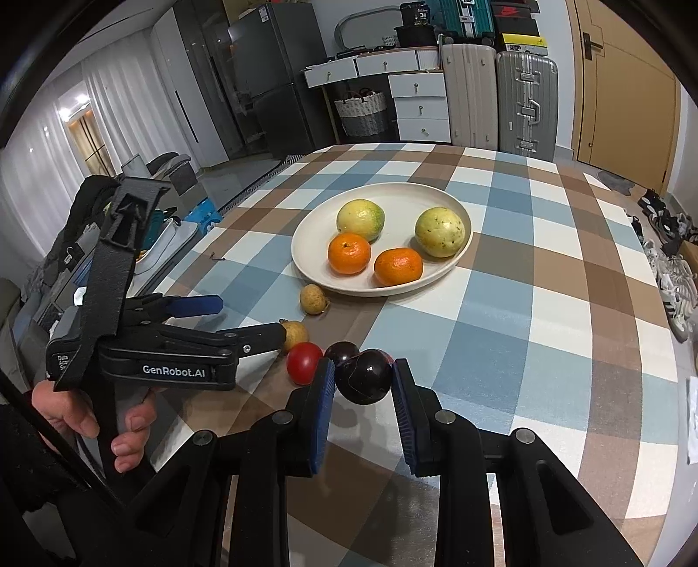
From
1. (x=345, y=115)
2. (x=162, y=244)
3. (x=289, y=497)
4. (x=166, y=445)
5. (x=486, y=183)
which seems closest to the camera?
(x=289, y=497)

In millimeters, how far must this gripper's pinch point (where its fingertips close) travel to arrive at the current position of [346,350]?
64

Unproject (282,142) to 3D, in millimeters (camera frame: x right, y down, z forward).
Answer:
(-787, -1593, 2250)

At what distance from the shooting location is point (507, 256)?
0.825 feet

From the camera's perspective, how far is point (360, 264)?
25.3cm

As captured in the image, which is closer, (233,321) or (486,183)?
(233,321)

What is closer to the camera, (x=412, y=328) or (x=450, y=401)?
(x=450, y=401)

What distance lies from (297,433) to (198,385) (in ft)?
0.23

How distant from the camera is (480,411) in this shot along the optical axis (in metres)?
0.16

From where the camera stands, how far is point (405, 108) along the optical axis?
1469 mm

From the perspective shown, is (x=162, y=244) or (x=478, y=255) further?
(x=162, y=244)

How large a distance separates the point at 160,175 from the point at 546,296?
5.663 feet

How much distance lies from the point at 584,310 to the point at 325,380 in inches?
9.54

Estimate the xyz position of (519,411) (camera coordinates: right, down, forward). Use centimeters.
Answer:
(11.2, 7.7, 15.4)

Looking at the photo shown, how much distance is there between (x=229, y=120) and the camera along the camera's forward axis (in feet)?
7.92

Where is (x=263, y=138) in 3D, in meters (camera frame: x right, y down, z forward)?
(-1.129, -1.888, 2.517)

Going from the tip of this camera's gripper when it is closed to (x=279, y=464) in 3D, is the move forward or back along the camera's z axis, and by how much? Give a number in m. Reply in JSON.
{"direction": "back", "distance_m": 0.068}

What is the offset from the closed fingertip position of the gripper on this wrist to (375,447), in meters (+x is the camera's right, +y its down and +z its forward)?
(0.008, 0.061, 0.032)

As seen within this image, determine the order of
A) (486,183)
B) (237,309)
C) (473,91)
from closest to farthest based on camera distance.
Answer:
(237,309) < (486,183) < (473,91)

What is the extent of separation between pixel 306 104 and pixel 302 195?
2.10 meters

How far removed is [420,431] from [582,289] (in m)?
0.25

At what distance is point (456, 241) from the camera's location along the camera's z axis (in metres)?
0.23

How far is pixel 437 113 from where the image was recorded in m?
1.40

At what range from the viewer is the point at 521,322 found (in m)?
0.20

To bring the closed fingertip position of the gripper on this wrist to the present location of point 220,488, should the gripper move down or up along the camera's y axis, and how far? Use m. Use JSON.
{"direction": "down", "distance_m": 0.018}

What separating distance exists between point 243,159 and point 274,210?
3377 millimetres

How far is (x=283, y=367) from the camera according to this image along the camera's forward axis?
21.7 cm
